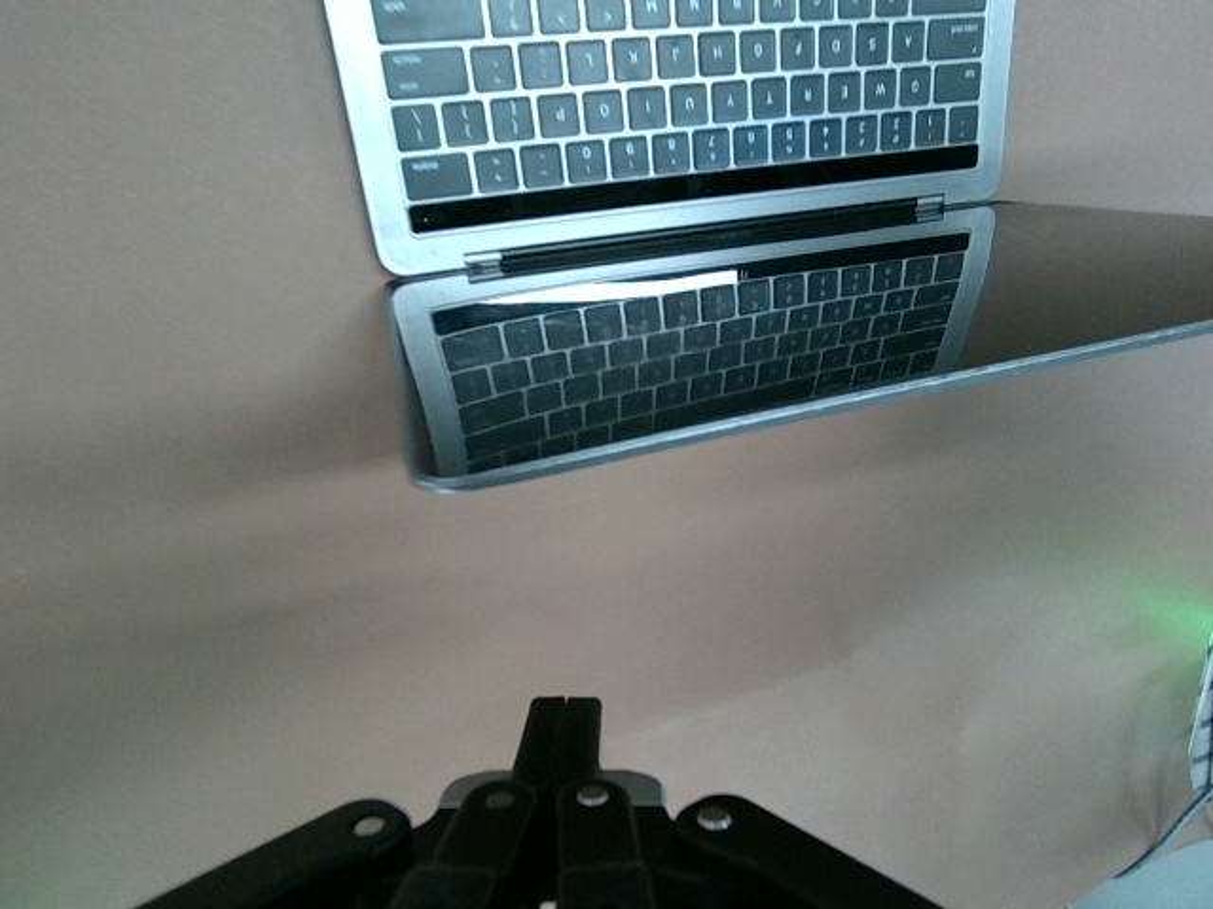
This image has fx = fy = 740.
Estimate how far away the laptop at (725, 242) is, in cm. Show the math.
Physical span ≈ 26.9 cm
Endpoints: (376, 242), (988, 242)
Span in pixels = 988 − 376 = 612 px
Distance from the camera = focal length × physical span / span in pixels = 740 × 26.9 / 612 = 32.5 cm
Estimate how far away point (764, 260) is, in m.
0.328
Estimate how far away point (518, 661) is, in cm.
38.4
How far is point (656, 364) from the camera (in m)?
0.257
